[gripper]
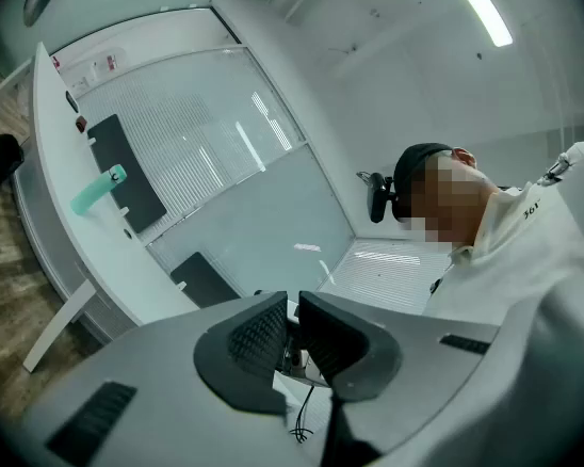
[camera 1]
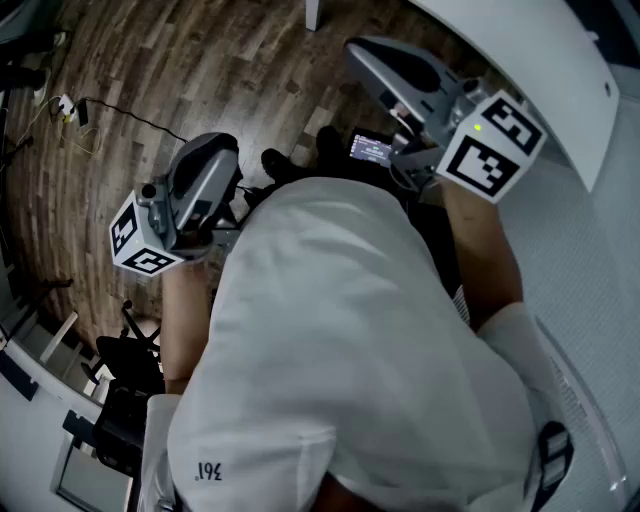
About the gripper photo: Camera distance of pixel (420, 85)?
86.7 centimeters.
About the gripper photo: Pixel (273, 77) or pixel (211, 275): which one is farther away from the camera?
Pixel (273, 77).
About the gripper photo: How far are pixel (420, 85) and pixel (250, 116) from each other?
161.0 centimeters.
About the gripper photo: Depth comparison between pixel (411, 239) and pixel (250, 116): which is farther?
Pixel (411, 239).
